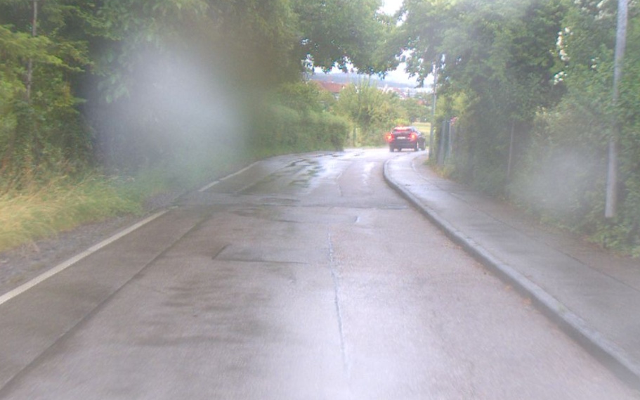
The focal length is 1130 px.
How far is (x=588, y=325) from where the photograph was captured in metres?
8.45

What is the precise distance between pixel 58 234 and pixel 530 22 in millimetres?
12125

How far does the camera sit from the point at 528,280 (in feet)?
35.9

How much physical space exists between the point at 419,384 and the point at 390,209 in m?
15.8

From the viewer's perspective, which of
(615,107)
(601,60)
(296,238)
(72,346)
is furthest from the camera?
(296,238)

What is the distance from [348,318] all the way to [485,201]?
14600 mm

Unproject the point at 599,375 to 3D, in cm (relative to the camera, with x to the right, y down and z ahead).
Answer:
(178, 106, 725)

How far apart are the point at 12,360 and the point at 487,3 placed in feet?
55.3

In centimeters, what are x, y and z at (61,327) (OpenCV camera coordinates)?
(-192, 90, 858)

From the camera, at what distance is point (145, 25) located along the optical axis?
18754 millimetres

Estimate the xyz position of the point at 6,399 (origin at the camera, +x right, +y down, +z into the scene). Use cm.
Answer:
(-172, 104, 639)

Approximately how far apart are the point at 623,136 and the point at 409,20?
39.3 feet

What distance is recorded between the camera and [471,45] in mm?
23056

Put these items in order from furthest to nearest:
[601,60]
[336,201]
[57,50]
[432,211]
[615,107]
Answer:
[336,201], [432,211], [57,50], [601,60], [615,107]

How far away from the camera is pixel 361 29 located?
127 ft

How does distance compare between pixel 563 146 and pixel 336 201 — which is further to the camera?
pixel 336 201

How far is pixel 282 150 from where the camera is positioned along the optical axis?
50.0 metres

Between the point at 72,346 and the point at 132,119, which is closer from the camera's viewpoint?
the point at 72,346

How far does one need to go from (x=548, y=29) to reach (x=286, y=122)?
27779 millimetres

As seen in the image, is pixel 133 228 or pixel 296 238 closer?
pixel 296 238

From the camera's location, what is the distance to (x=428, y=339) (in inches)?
335

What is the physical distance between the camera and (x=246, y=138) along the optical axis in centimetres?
4405

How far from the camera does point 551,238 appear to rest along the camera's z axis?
15636 mm
